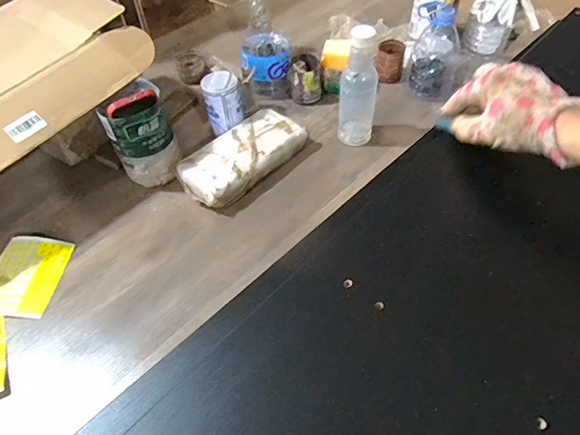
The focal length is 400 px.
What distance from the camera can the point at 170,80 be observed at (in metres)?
0.99

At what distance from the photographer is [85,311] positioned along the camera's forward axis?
1.900 ft

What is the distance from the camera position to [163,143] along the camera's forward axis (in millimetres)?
687

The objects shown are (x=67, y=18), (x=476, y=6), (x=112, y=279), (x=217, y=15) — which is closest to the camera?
(x=112, y=279)

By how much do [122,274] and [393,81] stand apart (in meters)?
0.70

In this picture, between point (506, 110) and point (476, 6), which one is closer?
point (506, 110)

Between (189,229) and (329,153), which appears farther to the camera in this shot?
(329,153)

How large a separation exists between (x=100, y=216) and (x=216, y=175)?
0.24 m

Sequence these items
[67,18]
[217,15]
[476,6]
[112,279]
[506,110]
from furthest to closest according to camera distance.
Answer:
[217,15] → [476,6] → [67,18] → [112,279] → [506,110]

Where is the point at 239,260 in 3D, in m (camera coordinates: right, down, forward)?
(-0.079, 0.068, 0.630)

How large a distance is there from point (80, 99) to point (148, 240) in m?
0.26

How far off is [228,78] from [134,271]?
38.0 centimetres

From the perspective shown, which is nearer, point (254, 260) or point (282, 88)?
point (254, 260)

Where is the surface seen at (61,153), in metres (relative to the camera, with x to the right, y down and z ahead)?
(-0.443, -0.125, 0.776)

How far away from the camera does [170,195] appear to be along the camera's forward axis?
72.8 cm

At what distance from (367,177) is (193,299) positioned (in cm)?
35.4

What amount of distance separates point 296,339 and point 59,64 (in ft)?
2.00

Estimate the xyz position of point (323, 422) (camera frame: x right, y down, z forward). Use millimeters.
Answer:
(31, 186, 364)

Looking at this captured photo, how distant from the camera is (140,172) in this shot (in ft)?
2.35

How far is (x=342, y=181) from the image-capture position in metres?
0.73

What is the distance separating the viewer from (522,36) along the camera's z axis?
96.9 centimetres

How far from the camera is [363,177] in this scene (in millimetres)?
700

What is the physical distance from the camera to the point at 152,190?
756 mm
